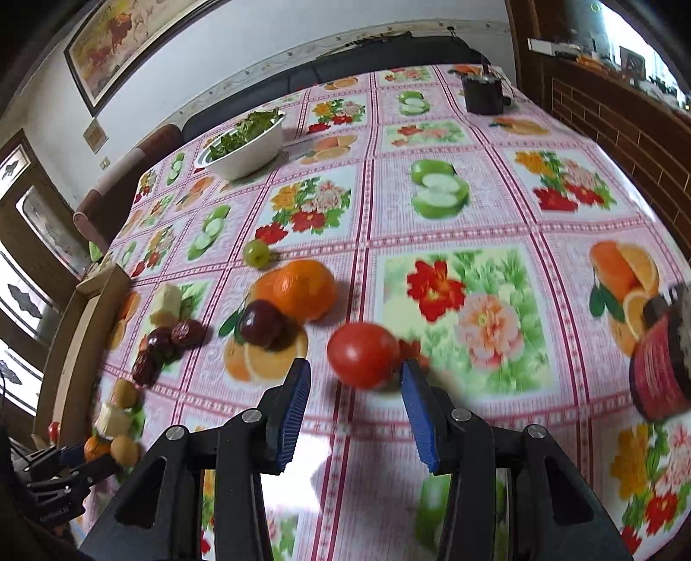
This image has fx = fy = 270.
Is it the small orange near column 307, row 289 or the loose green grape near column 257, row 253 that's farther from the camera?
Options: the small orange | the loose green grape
the loose green grape
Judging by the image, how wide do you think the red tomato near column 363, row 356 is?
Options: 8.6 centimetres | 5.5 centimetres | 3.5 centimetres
3.5 centimetres
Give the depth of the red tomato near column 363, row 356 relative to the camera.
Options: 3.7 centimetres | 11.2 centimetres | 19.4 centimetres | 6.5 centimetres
11.2 centimetres
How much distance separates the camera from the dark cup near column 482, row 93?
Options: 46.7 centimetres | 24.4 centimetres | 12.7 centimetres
24.4 centimetres
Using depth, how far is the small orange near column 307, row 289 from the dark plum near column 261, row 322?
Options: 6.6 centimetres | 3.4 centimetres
3.4 centimetres
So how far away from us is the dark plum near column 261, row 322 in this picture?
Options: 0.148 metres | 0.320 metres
0.148 metres
